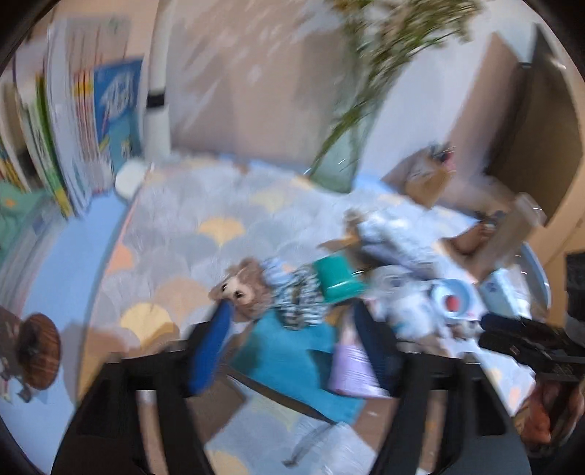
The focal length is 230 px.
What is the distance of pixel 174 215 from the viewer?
261mm

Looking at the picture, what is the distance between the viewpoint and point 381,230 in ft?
0.826

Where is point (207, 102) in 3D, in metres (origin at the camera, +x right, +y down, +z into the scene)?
(-0.149, -0.255, 0.330)

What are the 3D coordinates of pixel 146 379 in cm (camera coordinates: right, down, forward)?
(-5.1, 4.8, 5.6)

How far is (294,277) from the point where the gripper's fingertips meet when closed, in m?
0.090

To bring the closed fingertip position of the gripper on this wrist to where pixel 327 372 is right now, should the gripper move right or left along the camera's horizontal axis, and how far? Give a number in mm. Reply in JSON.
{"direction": "right", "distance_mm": 31}

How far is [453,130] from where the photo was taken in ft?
1.286

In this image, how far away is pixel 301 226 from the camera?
308 millimetres

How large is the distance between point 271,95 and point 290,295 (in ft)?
1.127

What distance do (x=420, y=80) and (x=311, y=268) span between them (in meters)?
0.444

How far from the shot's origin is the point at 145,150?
30.7cm

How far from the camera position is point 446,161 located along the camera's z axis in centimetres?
38.8

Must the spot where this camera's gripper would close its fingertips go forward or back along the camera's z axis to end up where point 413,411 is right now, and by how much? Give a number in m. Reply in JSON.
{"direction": "back", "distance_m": 0.088}

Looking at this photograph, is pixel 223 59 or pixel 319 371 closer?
pixel 319 371

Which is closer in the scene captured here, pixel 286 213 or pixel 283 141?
pixel 286 213

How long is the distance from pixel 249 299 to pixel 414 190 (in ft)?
1.487

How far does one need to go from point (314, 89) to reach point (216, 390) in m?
0.452

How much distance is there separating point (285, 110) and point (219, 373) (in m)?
0.412

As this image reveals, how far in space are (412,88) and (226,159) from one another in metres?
0.412

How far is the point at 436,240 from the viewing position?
371 mm

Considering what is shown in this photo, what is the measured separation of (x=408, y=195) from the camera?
468 millimetres

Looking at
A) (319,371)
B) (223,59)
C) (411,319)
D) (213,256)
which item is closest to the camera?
(319,371)

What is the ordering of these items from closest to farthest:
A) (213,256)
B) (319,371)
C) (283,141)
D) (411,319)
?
(319,371) → (411,319) → (213,256) → (283,141)

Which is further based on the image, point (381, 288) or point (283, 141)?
point (283, 141)

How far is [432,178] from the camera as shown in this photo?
40.5cm

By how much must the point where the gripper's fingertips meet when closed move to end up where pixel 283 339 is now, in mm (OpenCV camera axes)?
(-5, 46, 46)

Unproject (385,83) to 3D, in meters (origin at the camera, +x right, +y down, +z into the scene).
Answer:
(0.155, -0.258, 0.272)
